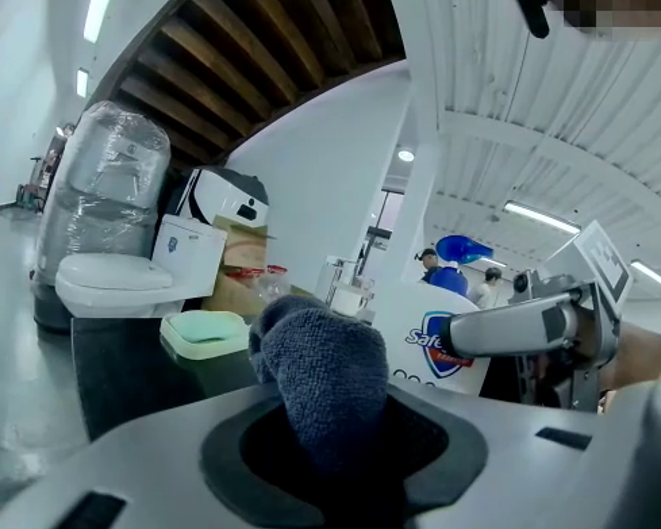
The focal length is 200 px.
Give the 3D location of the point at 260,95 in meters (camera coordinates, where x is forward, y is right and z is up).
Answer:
(1.437, -0.598, 1.442)

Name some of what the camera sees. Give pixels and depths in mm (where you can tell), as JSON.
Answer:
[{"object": "soap dispenser", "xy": [399, 326]}, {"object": "bunched dark blue cloth", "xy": [323, 376], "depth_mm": 63}]

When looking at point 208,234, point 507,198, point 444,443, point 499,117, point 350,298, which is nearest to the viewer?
point 444,443

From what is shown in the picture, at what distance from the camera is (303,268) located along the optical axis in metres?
1.370

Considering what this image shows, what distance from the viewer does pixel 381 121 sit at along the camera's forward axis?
1.333 metres

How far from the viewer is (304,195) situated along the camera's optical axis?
4.782 feet

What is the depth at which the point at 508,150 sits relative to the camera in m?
1.694

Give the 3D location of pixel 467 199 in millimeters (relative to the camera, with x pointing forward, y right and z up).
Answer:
(3087, 2347, 1159)

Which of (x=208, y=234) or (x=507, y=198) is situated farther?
(x=507, y=198)

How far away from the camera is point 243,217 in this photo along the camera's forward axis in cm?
126.3

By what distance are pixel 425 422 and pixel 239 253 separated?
1.134 meters

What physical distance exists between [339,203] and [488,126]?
5.715 ft

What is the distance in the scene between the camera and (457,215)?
3687 millimetres

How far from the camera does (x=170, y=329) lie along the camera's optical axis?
0.197 m

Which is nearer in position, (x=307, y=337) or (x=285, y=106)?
(x=307, y=337)

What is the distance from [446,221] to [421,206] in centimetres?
277.8

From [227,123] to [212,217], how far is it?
43.43 inches

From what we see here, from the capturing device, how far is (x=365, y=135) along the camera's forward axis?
1360mm
